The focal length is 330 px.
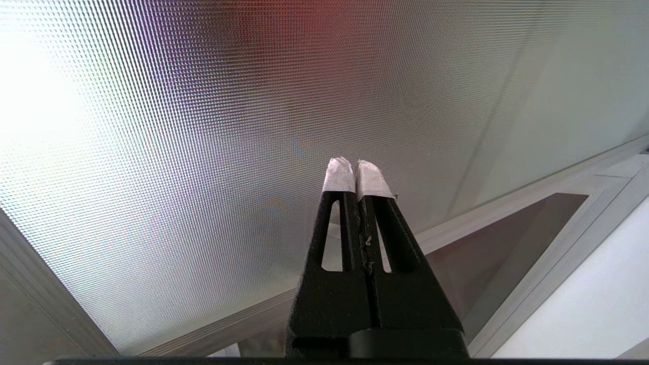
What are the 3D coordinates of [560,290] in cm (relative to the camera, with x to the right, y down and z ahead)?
(40.4, 18.5, 56.1)

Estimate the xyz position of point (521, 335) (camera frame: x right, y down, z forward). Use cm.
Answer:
(39.6, 30.8, 65.9)

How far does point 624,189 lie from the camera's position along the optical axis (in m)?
0.421

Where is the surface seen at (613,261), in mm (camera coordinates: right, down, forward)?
(412, 112, 465)

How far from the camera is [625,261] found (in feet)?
1.472

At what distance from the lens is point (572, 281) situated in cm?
53.5

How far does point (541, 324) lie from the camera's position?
0.605 meters

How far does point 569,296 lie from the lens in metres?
0.543

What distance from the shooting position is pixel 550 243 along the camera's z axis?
0.494 meters

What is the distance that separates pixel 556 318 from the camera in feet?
1.866

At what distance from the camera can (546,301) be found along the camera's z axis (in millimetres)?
592

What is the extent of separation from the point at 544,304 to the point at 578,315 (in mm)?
73

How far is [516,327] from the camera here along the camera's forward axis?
2.164ft

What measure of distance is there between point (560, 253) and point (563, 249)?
10 millimetres
